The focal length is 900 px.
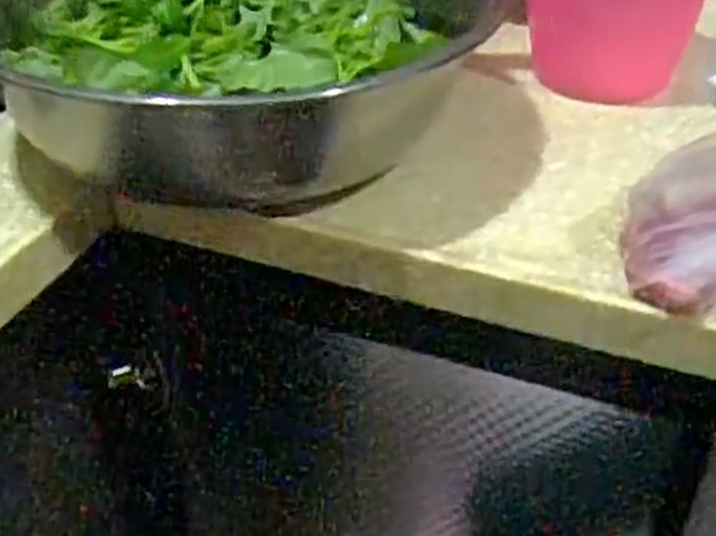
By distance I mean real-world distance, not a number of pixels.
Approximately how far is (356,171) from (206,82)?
10.4 centimetres

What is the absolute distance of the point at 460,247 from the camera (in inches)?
20.73

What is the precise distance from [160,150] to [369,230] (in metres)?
0.129

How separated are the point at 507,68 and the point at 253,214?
272 mm

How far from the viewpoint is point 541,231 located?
543 mm

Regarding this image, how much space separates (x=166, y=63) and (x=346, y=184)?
13.7 cm

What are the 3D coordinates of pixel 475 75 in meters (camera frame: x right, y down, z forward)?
(0.090, -0.147, 0.679)

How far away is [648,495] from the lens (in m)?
0.597

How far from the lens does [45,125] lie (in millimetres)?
516

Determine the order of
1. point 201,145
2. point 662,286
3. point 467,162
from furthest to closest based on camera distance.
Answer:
point 467,162 > point 201,145 > point 662,286

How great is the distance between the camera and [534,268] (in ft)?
1.683

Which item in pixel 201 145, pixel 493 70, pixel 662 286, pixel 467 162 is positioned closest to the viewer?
pixel 662 286

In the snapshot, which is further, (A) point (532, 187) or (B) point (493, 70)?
(B) point (493, 70)

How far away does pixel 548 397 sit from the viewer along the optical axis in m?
0.588

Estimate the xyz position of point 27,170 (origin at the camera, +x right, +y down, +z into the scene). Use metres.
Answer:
(-0.208, -0.062, 0.589)

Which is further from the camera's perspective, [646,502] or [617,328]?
[646,502]

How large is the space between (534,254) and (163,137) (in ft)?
0.737

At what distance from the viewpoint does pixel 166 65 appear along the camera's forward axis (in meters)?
0.568

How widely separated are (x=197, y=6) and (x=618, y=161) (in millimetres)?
305

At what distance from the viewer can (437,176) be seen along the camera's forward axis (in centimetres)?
57.3

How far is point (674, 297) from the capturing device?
0.466 m

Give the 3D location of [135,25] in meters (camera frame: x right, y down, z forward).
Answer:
(-0.145, -0.159, 0.600)

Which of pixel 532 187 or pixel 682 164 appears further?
pixel 532 187
